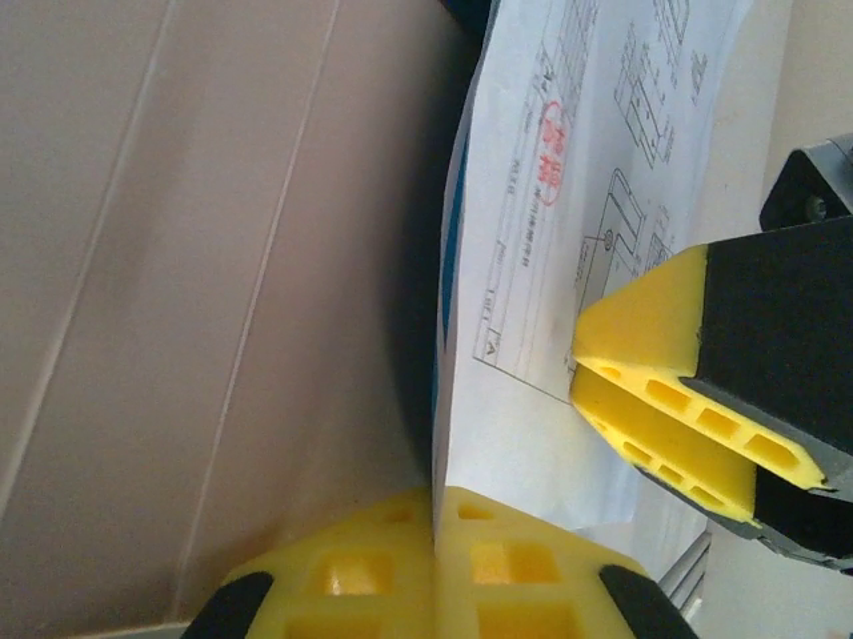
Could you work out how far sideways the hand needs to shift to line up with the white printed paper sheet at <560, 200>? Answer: 0.033 meters to the right
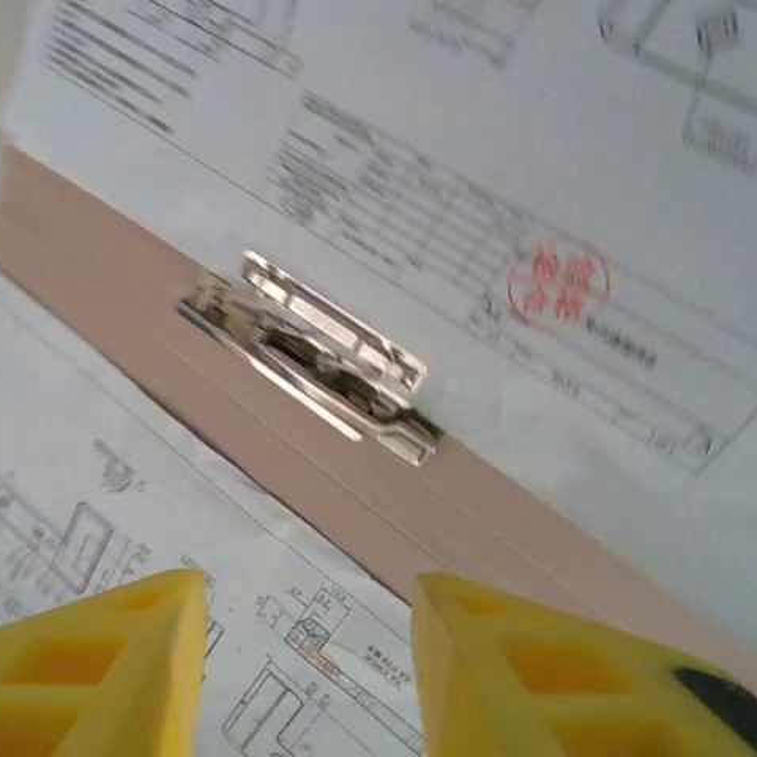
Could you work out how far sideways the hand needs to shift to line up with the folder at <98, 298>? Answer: 0.081 meters to the left
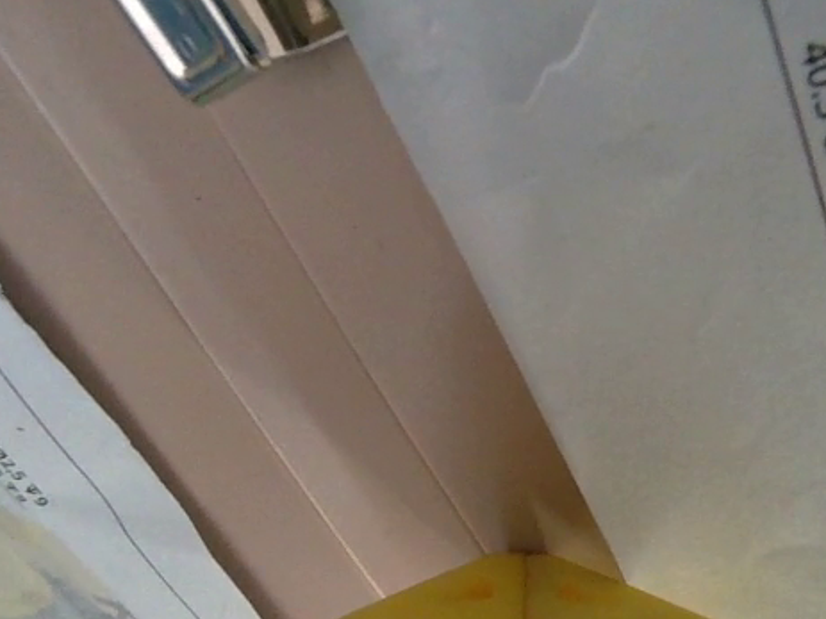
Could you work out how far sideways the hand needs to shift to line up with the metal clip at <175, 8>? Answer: 0.029 meters to the left
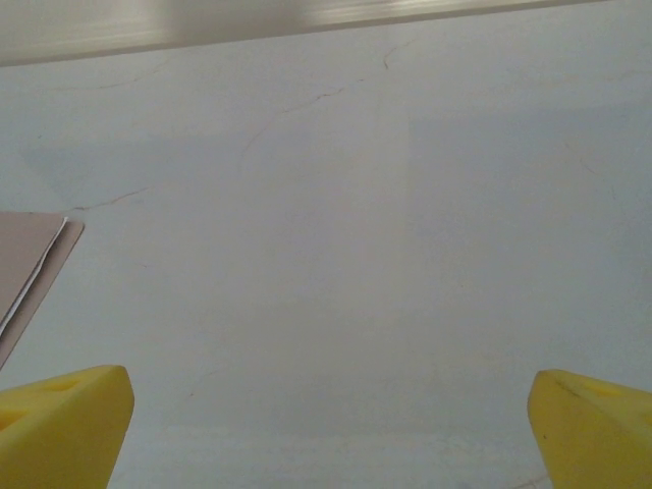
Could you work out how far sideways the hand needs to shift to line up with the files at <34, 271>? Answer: 0.170 meters to the left
